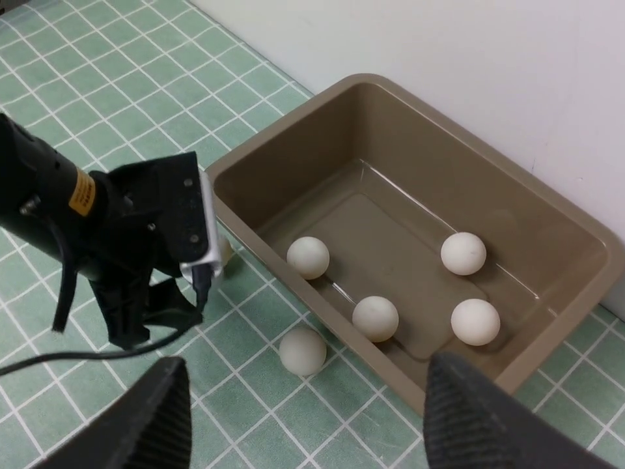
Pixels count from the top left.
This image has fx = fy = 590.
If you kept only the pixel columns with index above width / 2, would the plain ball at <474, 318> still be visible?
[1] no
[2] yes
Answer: [2] yes
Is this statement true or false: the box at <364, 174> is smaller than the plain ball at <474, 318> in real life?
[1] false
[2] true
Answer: [1] false
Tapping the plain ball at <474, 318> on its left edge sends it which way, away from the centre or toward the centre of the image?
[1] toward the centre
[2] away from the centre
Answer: [2] away from the centre
